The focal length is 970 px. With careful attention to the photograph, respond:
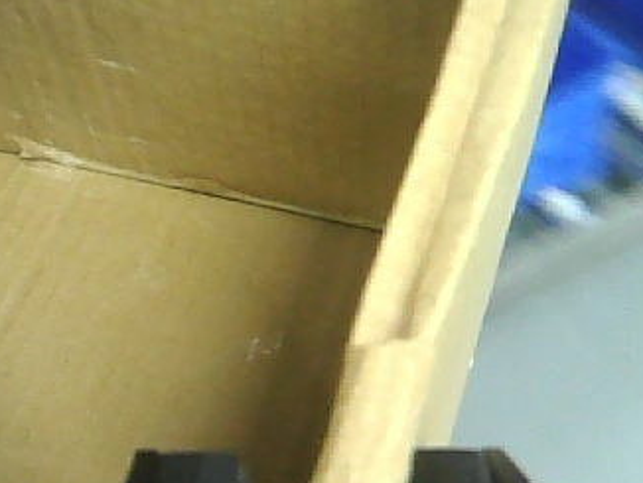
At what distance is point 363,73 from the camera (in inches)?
11.62

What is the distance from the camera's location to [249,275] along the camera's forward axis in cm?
34.6

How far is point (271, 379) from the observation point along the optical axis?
320 millimetres

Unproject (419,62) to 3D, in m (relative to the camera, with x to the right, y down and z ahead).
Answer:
(0.029, -0.052, 0.286)

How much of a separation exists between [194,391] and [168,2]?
0.124 meters

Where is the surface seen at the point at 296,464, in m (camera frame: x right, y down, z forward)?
(-0.008, 0.070, 0.304)

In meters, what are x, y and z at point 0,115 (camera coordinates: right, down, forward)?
(-0.119, -0.047, 0.365)

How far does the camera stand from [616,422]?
1.253m

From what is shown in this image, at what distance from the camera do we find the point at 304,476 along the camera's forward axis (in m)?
0.302

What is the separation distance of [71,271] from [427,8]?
0.163m

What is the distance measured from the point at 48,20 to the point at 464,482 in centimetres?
25.6

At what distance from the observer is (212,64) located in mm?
312

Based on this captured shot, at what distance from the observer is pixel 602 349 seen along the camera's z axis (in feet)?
4.286

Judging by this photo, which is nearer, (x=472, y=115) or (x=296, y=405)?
(x=472, y=115)

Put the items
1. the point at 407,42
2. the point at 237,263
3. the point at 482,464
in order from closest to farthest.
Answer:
the point at 482,464 → the point at 407,42 → the point at 237,263

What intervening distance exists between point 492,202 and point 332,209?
225 mm

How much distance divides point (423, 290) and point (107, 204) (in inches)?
10.62

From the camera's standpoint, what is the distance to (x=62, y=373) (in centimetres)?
32.9

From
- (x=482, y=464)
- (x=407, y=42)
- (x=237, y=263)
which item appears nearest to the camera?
(x=482, y=464)

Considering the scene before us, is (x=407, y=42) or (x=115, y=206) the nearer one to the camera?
(x=407, y=42)

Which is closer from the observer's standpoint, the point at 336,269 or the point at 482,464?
the point at 482,464

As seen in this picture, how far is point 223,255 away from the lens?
35.2 centimetres

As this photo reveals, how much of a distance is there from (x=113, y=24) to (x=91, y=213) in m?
0.083
